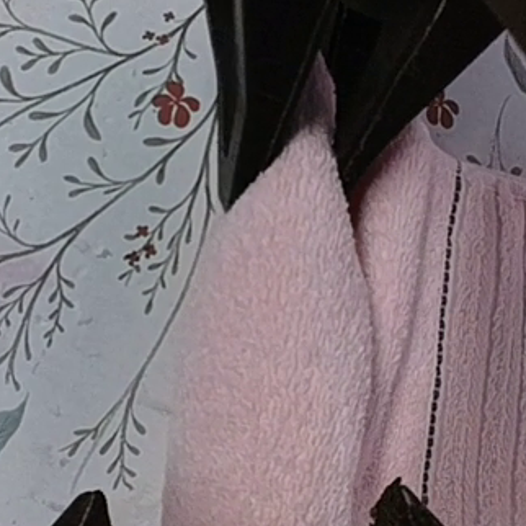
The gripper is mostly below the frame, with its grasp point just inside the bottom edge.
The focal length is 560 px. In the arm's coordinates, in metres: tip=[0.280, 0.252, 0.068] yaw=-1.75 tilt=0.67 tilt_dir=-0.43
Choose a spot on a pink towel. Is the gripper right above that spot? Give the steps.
Pink towel: at (420, 348)
Spot straight below the gripper: (235, 506)
Gap right in the picture: about 0.068 m
Gap up in the picture: about 0.029 m
Picture right, in the arm's axes = (cos(yaw), sin(yaw)) = (cos(-1.75), sin(-1.75)) = (-0.178, -0.984)
Picture up, in the arm's axes = (-sin(yaw), cos(yaw)) = (0.984, -0.178)
Move = gap right * picture right + gap up * picture up = 0.068 * (-0.178, -0.984) + 0.029 * (0.984, -0.178) = (0.016, -0.072) m
Target = tip + move = (0.280, 0.252) + (0.016, -0.072) = (0.296, 0.180) m
Distance to move = sqrt(0.016^2 + (-0.072)^2) = 0.074 m
Lined up (within 0.02 m)? 0.074 >= 0.02, so no
